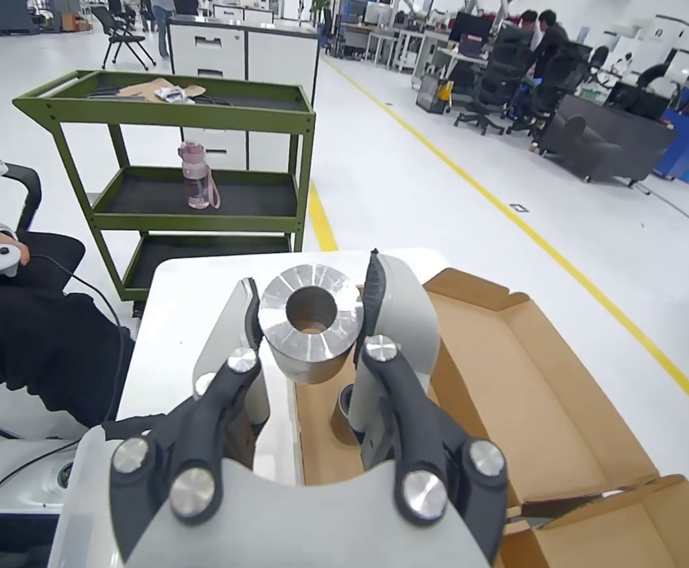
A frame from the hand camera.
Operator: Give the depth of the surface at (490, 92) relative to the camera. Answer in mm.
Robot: About 3222 mm
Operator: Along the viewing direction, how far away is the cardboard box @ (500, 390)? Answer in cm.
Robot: About 41.2 cm
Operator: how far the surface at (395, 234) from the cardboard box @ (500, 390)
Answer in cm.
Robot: About 134.2 cm
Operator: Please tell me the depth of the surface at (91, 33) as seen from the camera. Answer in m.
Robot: About 4.145 m
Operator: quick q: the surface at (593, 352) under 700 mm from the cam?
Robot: No
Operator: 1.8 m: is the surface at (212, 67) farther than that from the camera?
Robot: No
